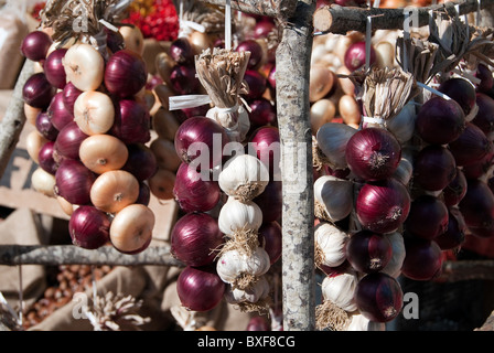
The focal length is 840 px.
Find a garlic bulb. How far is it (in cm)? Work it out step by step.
Position in the image: (242, 266)
Endpoints: (216, 270), (269, 260)
Size in pixels = sqrt((269 - 216)**2 + (270 - 260)**2) = 54 px
Real size ~ 6.1 cm
Depth = focal length * real size / size in pixels = 840 * 6.1 / 54 = 94.9 cm
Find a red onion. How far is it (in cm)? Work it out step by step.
Position in the image: (373, 153)
Endpoints: (345, 153), (400, 154)
Size in pixels = sqrt((400 - 345)**2 + (154 - 153)**2) = 55 px
Real size ~ 6.1 cm
Depth = focal length * real size / size in pixels = 840 * 6.1 / 55 = 93.2 cm
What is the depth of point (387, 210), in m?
0.941
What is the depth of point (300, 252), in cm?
91.2
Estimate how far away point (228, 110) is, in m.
0.972
